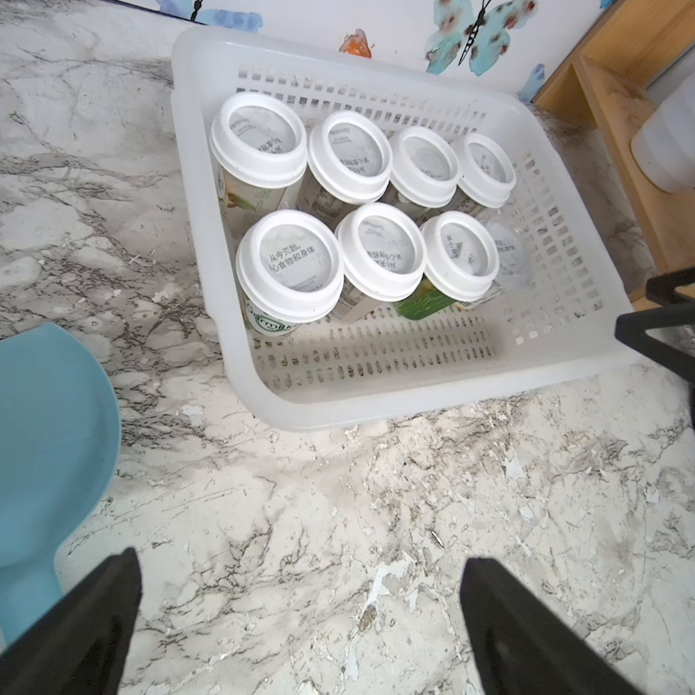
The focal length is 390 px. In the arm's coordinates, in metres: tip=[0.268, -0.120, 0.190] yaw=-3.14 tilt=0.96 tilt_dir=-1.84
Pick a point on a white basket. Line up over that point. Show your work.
White basket: pixel (388, 365)
Going straight down, the gripper lands at: (201, 560)
Offset right in the image ≈ 0.149 m
Offset up in the image ≈ 0.145 m
Image right, in the arm's axes = (cos(yaw), sin(yaw)) = (cos(-3.14), sin(-3.14)) = (-1.000, -0.002)
Image up, in the arm's axes = (-sin(yaw), cos(yaw)) = (0.002, -1.000)
Move = offset right * image right + offset up * image up = 0.149 * (-1.000, -0.002) + 0.145 * (0.002, -1.000) = (-0.149, -0.145) m
New position = tip + move = (0.268, -0.120) + (-0.149, -0.145) = (0.119, -0.265) m
Distance to move = sqrt((-0.149)^2 + (-0.145)^2) = 0.208 m
Lined up before moving (within 0.02 m)? 0.208 >= 0.02, so no
